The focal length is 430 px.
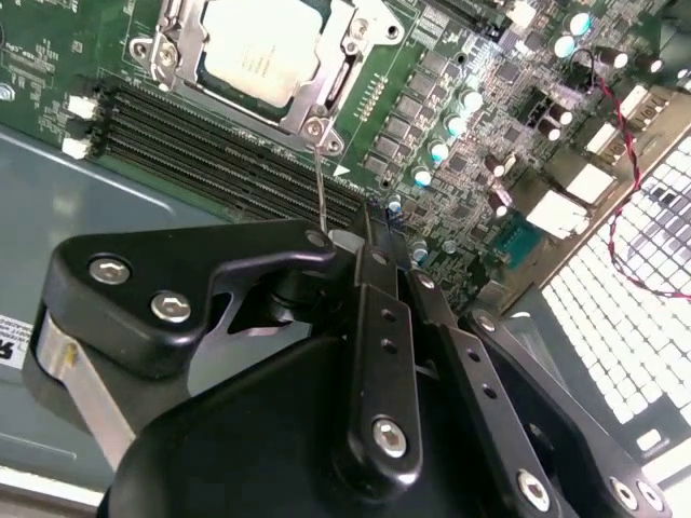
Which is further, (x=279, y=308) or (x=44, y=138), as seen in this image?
(x=44, y=138)

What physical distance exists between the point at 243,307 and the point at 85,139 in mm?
142

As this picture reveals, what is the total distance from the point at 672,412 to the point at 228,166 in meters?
0.20

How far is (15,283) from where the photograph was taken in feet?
0.48

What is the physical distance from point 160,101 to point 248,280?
140 millimetres

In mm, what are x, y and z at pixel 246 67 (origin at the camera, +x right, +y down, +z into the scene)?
(-41, -80, 181)

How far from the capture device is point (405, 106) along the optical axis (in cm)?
19.0

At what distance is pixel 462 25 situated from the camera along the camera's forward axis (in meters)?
0.18

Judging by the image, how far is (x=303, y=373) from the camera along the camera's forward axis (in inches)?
2.99

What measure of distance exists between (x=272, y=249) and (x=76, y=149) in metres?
0.15

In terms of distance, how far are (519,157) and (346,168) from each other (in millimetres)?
85

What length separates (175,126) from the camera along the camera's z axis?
20.1 centimetres

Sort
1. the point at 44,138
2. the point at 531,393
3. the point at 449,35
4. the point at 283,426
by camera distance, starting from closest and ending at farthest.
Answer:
the point at 283,426
the point at 531,393
the point at 449,35
the point at 44,138

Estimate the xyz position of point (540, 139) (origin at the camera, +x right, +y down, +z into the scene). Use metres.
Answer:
(0.094, -0.056, 0.203)

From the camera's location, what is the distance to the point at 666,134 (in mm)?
172

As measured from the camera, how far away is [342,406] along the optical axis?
0.07 meters

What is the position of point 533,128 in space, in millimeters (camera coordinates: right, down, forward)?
(89, -60, 200)

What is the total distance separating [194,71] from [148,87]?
0.03m

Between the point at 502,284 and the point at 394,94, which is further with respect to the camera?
the point at 502,284

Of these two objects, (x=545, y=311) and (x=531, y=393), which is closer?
(x=531, y=393)

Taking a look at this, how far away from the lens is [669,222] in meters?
0.16

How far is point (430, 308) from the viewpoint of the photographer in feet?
0.36

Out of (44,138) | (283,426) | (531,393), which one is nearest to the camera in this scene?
(283,426)
